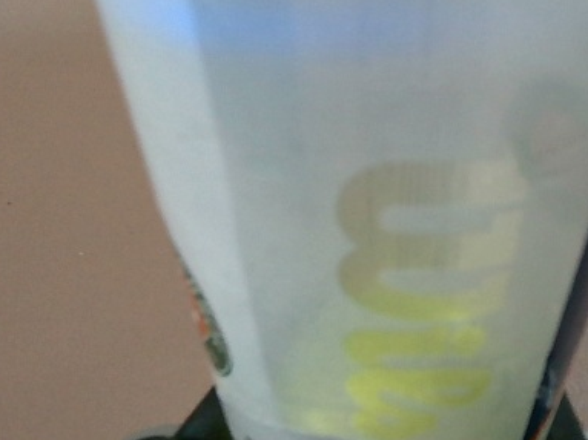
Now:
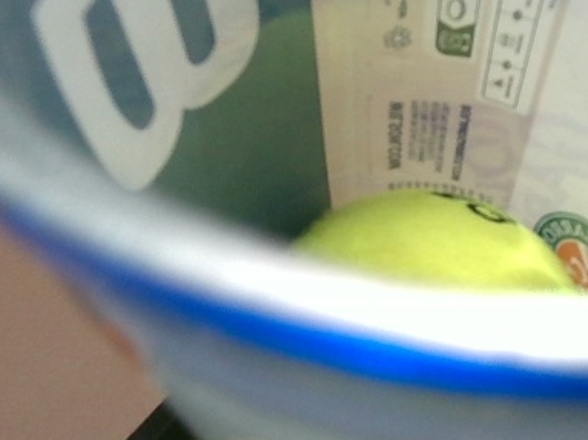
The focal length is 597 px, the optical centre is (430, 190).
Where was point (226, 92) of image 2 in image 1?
hidden
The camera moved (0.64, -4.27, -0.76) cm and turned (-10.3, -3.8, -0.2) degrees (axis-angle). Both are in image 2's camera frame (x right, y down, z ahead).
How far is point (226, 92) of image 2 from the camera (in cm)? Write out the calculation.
Same point in image 1: hidden, so can't triangulate
Estimated depth: about 15.2 cm
